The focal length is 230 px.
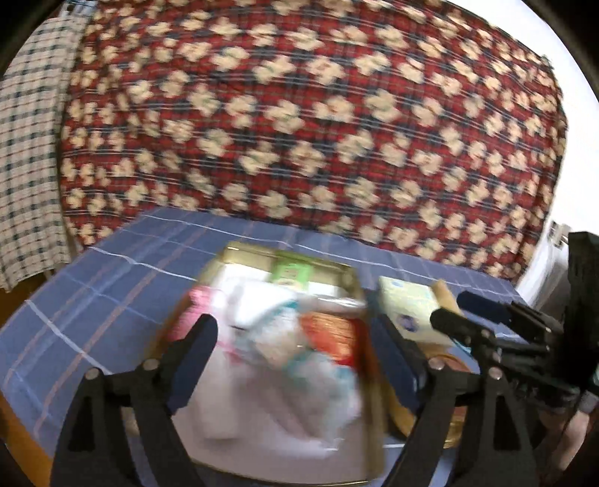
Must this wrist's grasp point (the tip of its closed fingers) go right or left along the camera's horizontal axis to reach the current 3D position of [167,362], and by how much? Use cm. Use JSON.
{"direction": "left", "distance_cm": 4.7}

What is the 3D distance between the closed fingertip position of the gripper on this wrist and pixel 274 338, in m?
0.050

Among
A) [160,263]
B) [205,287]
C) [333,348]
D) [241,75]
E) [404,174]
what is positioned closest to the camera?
[333,348]

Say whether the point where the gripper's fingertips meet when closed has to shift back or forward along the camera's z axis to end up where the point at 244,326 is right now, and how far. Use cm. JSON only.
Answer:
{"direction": "forward", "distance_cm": 6.9}

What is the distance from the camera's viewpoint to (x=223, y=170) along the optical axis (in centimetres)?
47.2

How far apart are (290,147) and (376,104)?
20.7 centimetres

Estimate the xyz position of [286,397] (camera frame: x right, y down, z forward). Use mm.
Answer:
(-5, 113, 159)

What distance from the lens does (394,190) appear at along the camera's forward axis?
0.471 metres

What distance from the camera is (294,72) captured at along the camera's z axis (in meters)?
0.353

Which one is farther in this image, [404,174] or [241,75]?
[404,174]

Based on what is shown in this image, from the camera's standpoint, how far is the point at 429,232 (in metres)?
0.523

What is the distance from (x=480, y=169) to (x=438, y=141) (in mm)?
162

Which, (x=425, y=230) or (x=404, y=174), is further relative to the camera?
(x=425, y=230)

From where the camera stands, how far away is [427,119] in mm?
370

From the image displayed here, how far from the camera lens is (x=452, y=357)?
0.187m

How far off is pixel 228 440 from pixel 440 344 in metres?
0.235

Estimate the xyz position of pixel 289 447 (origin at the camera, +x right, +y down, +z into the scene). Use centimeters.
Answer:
(-0.3, 15.0, 13.3)

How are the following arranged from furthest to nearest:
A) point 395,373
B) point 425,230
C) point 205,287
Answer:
point 425,230 > point 205,287 > point 395,373

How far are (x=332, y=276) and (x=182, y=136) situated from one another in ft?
1.456

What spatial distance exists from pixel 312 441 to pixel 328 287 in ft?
0.760

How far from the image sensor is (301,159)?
17.61 inches

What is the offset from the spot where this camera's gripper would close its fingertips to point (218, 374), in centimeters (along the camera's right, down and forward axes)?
(-5.9, 5.8, 2.6)

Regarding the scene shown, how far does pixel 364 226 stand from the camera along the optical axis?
52.8cm

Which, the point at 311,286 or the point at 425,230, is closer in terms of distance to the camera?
the point at 311,286

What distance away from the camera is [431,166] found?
0.429 m

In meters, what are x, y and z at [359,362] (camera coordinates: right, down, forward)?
(0.065, 0.105, 0.202)

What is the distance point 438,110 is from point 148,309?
0.647m
